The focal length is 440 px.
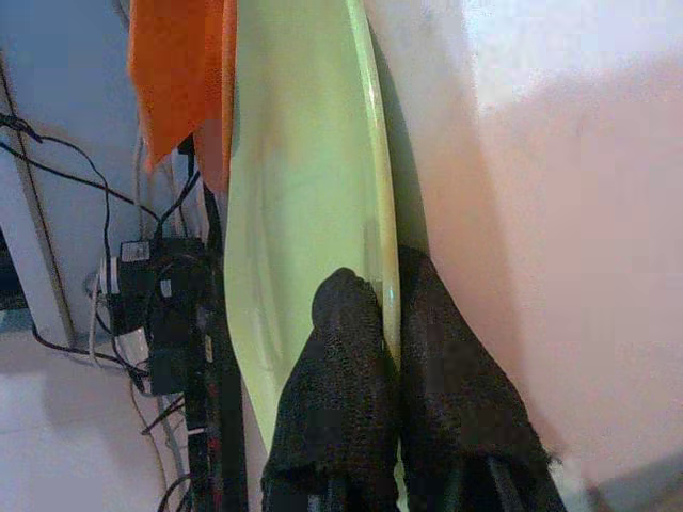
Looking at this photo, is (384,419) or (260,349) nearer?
(384,419)

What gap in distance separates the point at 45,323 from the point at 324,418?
728mm

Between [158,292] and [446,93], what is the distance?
0.524m

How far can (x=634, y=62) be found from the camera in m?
0.060

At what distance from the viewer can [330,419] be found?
61mm

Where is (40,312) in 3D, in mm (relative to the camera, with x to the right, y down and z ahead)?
(-440, 72, 621)

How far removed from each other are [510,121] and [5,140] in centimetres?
56.8

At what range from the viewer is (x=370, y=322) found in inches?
2.92

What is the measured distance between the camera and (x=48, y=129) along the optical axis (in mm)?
481

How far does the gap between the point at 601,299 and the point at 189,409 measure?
1.456 feet

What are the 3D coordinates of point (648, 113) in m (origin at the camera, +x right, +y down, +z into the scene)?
(0.042, -0.020, 0.059)

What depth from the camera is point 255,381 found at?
246 mm

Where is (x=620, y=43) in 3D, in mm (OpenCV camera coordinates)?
(39, -31, 61)

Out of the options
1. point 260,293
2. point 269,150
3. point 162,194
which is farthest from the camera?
point 162,194

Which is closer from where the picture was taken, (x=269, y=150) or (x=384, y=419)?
(x=384, y=419)

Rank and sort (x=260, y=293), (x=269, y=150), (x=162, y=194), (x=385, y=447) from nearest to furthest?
(x=385, y=447) < (x=269, y=150) < (x=260, y=293) < (x=162, y=194)

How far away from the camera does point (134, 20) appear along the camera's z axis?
9.08 inches

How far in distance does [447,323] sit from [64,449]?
694 mm

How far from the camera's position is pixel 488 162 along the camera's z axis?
0.263 feet

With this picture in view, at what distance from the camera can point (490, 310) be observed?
0.263 ft

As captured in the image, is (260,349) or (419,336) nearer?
(419,336)

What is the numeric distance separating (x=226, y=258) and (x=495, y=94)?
22.7cm

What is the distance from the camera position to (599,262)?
0.066 meters
